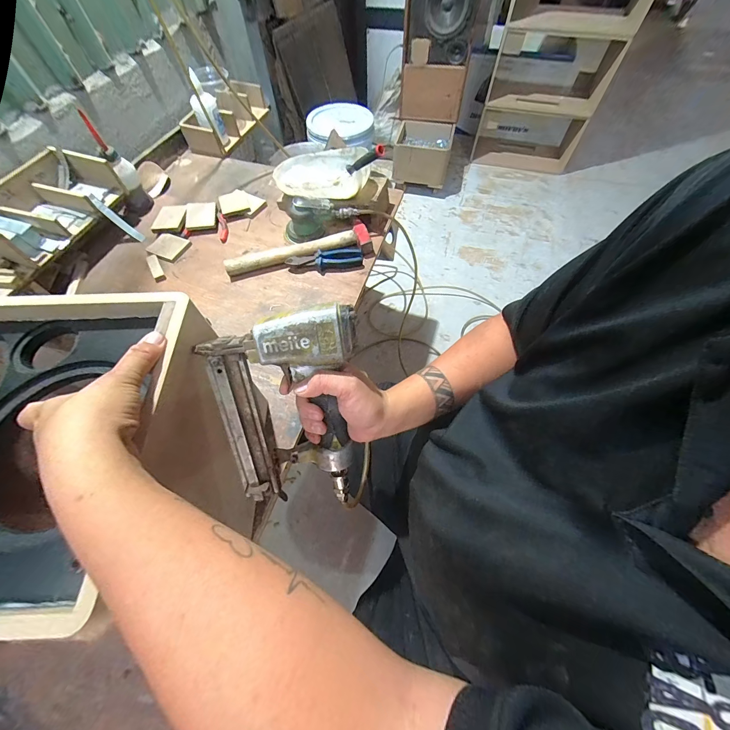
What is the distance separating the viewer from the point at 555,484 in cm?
25.0

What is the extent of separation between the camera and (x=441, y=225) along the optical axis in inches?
61.74

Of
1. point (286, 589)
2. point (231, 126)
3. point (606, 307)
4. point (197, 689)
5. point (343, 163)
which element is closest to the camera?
point (197, 689)

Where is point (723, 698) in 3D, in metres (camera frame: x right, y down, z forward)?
(0.156, 0.145, 0.133)

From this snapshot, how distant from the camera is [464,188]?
1.683m

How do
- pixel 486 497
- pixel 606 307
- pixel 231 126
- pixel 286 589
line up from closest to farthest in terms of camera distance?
pixel 286 589, pixel 606 307, pixel 486 497, pixel 231 126

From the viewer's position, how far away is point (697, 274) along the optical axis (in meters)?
0.175

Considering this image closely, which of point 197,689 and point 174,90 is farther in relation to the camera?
point 174,90

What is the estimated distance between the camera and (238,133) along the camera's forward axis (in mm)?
970

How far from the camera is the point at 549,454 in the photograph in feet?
0.824

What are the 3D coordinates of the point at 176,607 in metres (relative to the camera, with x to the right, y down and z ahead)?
(-0.097, 0.125, 0.157)

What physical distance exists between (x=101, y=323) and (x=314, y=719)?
0.391m

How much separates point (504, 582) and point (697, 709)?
0.101m

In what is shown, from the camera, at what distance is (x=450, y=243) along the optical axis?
4.909ft

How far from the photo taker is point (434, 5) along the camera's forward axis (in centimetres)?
117.7

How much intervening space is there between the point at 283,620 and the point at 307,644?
0.66 inches

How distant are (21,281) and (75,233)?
0.151m

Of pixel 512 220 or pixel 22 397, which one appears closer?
pixel 22 397

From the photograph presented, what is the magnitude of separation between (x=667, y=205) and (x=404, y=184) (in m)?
1.661

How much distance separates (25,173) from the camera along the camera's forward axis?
2.236 feet

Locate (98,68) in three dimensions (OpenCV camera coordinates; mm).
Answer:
(-666, -741, 765)

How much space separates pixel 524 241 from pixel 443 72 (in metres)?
0.852

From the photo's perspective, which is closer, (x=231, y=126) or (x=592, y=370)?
(x=592, y=370)
